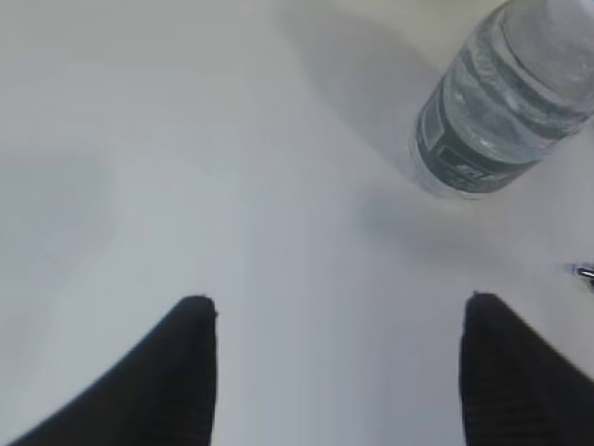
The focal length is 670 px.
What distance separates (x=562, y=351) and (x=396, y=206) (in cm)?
11.1

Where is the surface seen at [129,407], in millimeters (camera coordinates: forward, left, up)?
(85, 20, -22)

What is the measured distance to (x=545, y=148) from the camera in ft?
0.873

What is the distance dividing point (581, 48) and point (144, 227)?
0.222 m

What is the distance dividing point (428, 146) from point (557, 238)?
3.86 inches

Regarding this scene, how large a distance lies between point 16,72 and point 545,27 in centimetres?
26.8

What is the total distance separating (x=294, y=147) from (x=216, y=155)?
0.135 ft

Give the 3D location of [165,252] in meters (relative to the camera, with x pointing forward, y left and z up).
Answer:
(0.340, 0.066, -0.014)

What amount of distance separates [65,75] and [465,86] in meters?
0.212

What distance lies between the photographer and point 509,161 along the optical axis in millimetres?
277

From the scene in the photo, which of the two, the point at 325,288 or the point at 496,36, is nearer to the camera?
the point at 496,36

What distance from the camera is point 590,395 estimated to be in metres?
0.085

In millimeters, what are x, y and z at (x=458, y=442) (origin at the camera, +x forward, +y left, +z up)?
(330, -78, -105)

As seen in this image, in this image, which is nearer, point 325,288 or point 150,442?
point 150,442

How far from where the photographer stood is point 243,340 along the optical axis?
0.333 m

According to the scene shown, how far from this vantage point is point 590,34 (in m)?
0.197

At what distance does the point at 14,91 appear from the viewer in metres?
0.352

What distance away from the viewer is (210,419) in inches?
4.61

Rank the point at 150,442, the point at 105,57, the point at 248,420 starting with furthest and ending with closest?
the point at 105,57
the point at 248,420
the point at 150,442

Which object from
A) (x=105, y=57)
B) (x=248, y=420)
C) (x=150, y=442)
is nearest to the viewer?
(x=150, y=442)

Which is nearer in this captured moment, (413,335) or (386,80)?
(413,335)

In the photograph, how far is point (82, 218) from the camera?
0.340 metres

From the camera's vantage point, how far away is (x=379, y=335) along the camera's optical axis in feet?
1.109
